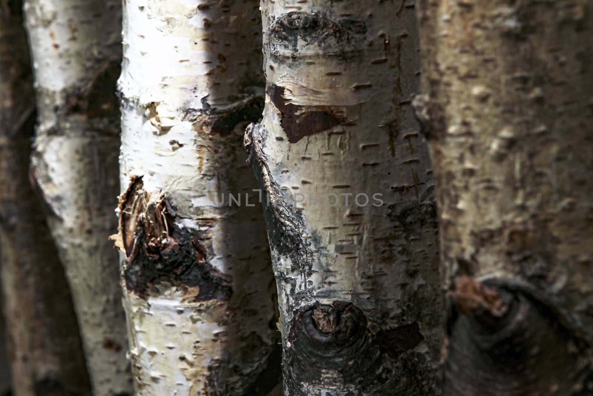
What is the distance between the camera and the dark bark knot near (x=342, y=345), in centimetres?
Estimated at 52.1 cm.
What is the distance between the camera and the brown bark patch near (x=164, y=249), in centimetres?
Estimated at 60.1 cm.
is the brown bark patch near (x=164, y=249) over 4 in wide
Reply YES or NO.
NO
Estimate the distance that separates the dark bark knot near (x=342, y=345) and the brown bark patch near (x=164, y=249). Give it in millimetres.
Around 147 mm, point to point.
